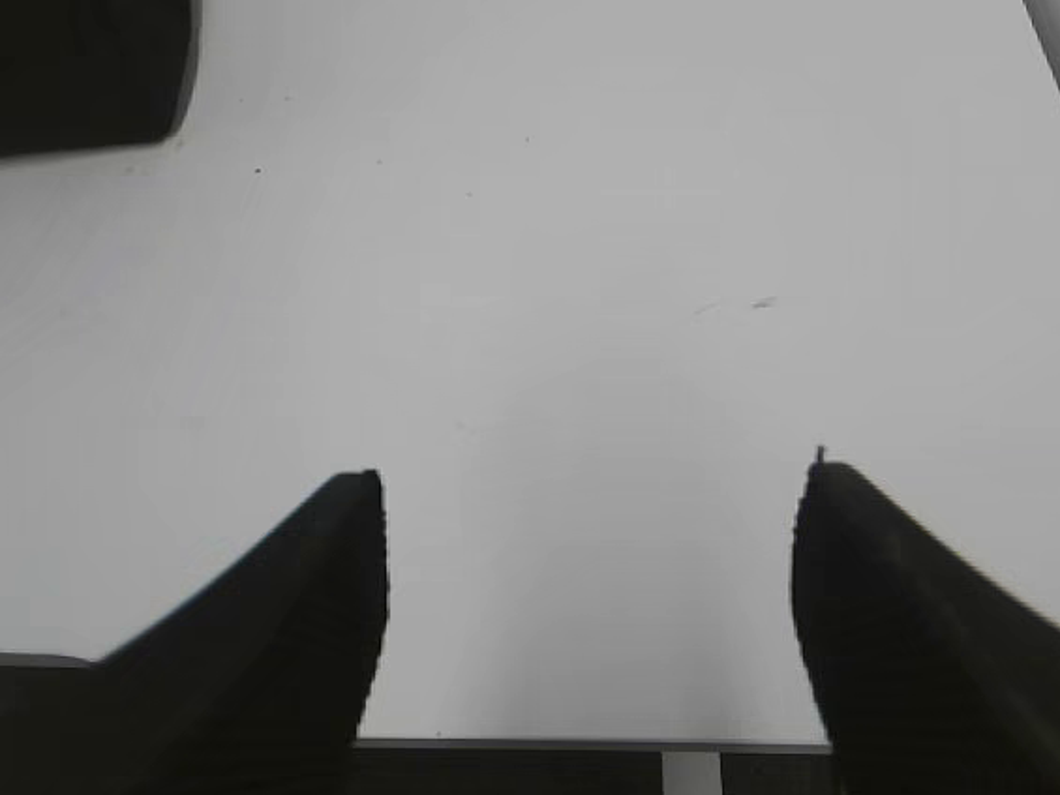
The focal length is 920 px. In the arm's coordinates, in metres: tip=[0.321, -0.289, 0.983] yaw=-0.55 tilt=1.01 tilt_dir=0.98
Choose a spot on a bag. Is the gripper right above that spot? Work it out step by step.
Bag: pixel (94, 40)
Where the gripper would land: (551, 785)
Offset right in the image ≈ -0.187 m
Offset up in the image ≈ 0.269 m
Image right, in the arm's axes = (cos(yaw), sin(yaw)) = (cos(-0.55), sin(-0.55)) = (0.853, -0.523)
Image up, in the arm's axes = (-sin(yaw), cos(yaw)) = (0.523, 0.853)
Move = offset right × image right + offset up × image up = -0.187 × (0.853, -0.523) + 0.269 × (0.523, 0.853) = (-0.019, 0.327) m
Goal = tip + move = (0.321, -0.289) + (-0.019, 0.327) = (0.302, 0.038) m
Length of the move = √((-0.019)² + 0.327²) = 0.328 m
Lined up (within 0.02 m)? 0.328 ≥ 0.02, so no
